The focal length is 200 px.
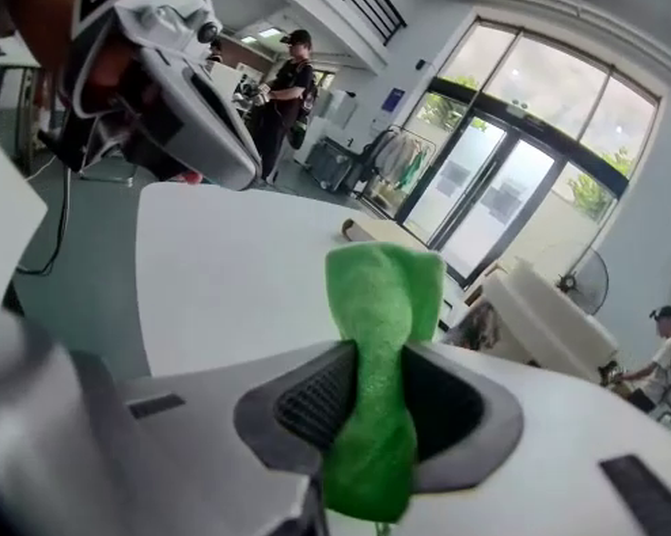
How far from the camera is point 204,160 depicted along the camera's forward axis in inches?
4.70

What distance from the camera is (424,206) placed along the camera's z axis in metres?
3.00

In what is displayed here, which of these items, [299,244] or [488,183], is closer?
[299,244]

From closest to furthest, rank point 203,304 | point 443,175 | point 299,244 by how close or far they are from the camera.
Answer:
1. point 203,304
2. point 299,244
3. point 443,175

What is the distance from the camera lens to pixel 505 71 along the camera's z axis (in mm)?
1578

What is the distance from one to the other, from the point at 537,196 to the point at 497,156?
2.666 feet

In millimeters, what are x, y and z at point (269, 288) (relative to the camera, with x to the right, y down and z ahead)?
(-82, 26, 258)

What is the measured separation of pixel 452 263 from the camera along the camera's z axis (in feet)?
9.24

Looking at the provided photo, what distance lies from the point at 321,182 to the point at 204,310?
3452 mm

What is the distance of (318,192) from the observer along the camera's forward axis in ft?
10.32

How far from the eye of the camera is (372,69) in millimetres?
2770

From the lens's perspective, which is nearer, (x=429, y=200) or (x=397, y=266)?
(x=397, y=266)

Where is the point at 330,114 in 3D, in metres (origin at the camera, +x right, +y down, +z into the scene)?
(-0.214, -2.949, 3.367)

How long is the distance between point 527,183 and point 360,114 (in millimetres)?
3209

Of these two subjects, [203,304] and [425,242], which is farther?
[425,242]

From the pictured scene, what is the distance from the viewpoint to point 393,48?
8.301ft

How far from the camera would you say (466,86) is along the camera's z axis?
2094mm

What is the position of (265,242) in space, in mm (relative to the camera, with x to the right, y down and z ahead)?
(-111, -39, 323)

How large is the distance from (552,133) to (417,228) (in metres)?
2.55

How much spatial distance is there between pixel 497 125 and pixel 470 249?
196.4 centimetres

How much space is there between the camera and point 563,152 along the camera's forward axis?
4.514 ft

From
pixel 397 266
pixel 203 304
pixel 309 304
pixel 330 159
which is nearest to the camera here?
pixel 397 266

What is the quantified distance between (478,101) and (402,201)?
6.964 feet
